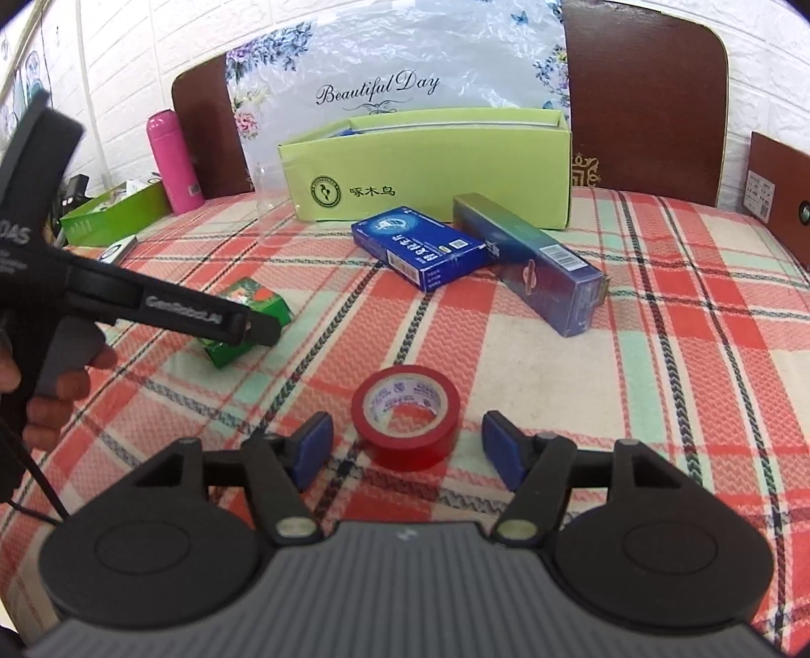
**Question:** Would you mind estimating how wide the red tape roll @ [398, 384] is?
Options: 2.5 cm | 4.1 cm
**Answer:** 4.1 cm

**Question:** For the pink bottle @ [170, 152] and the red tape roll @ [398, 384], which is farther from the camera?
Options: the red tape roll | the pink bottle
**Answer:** the pink bottle

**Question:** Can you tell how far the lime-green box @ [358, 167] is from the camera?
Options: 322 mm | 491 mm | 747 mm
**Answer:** 322 mm

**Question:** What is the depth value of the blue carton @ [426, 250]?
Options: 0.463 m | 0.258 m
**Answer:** 0.258 m

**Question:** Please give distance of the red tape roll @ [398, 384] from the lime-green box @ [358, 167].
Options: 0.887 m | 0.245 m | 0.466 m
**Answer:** 0.245 m

